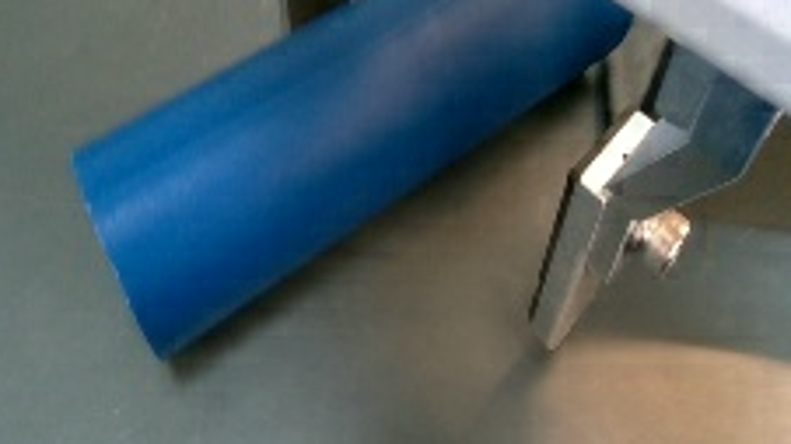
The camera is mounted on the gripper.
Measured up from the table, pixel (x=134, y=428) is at 0.0 centimetres.
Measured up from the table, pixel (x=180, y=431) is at 0.0 centimetres.
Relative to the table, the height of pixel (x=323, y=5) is 2.2 centimetres.
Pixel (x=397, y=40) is 3.8 centimetres above the table.
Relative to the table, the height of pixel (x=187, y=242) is 2.9 centimetres.
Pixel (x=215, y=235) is 2.8 centimetres above the table.
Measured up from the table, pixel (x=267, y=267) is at 1.7 centimetres.
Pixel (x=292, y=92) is 3.7 centimetres above the table.
